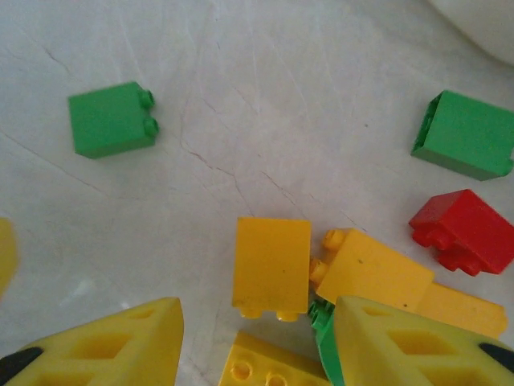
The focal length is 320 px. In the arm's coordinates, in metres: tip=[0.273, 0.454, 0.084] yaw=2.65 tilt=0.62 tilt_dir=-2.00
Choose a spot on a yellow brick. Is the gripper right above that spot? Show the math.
Yellow brick: pixel (271, 267)
Spot straight below the gripper: (261, 293)
Error right in the image ≈ 0.005 m
Error up in the image ≈ 0.010 m
Image right, in the arm's axes = (cos(yaw), sin(yaw)) = (cos(2.65), sin(2.65)) = (-0.882, 0.472)
Image up, in the arm's axes = (-sin(yaw), cos(yaw)) = (-0.472, -0.882)
Move = error right · image right + error up · image up = 0.005 · (-0.882, 0.472) + 0.010 · (-0.472, -0.882) = (-0.009, -0.006) m
New position = tip + move = (0.273, 0.454) + (-0.009, -0.006) = (0.264, 0.448) m
Length of the move = √((-0.009)² + (-0.006)²) = 0.011 m
Lined up (within 0.02 m)? 0.011 < 0.02, so yes
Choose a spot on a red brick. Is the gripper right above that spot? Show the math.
Red brick: pixel (462, 228)
Spot straight below the gripper: (261, 293)
Error right in the image ≈ 0.083 m
Error up in the image ≈ 0.025 m
Image right, in the arm's axes = (cos(yaw), sin(yaw)) = (cos(2.65), sin(2.65)) = (-0.882, 0.472)
Image up, in the arm's axes = (-sin(yaw), cos(yaw)) = (-0.472, -0.882)
Move = error right · image right + error up · image up = 0.083 · (-0.882, 0.472) + 0.025 · (-0.472, -0.882) = (-0.085, 0.017) m
New position = tip + move = (0.273, 0.454) + (-0.085, 0.017) = (0.188, 0.471) m
Length of the move = √((-0.085)² + 0.017²) = 0.087 m
Lined up (within 0.02 m)? 0.087 ≥ 0.02, so no
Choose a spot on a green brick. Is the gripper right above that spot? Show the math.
Green brick: pixel (112, 119)
Spot straight below the gripper: (261, 293)
Error right in the image ≈ -0.077 m
Error up in the image ≈ 0.085 m
Image right, in the arm's axes = (cos(yaw), sin(yaw)) = (cos(2.65), sin(2.65)) = (-0.882, 0.472)
Image up, in the arm's axes = (-sin(yaw), cos(yaw)) = (-0.472, -0.882)
Move = error right · image right + error up · image up = -0.077 · (-0.882, 0.472) + 0.085 · (-0.472, -0.882) = (0.028, -0.111) m
New position = tip + move = (0.273, 0.454) + (0.028, -0.111) = (0.301, 0.343) m
Length of the move = √(0.028² + (-0.111)²) = 0.114 m
Lined up (within 0.02 m)? 0.114 ≥ 0.02, so no
